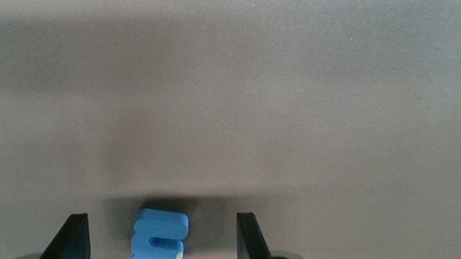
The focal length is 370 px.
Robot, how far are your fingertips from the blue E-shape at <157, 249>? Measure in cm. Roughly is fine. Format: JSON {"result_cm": 1}
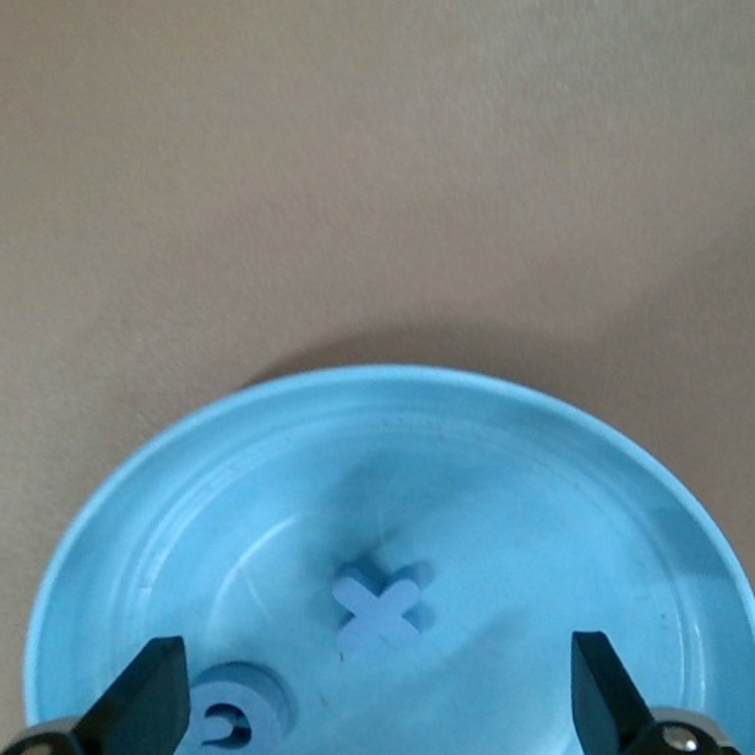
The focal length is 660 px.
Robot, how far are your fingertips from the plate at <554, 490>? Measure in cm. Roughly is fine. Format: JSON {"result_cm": 6}
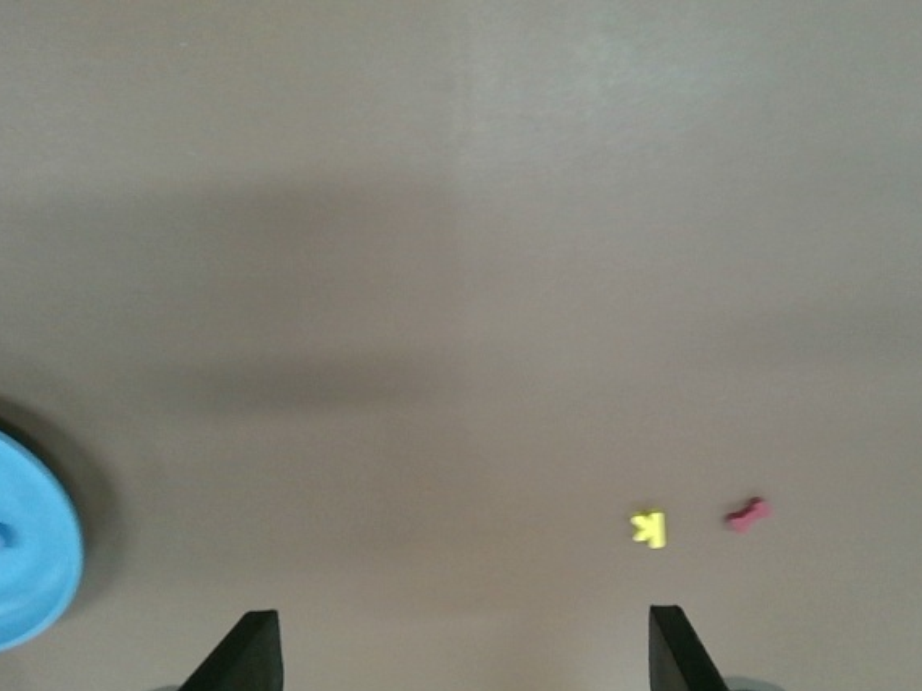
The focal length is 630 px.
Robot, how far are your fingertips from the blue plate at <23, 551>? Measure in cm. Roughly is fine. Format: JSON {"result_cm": 44}
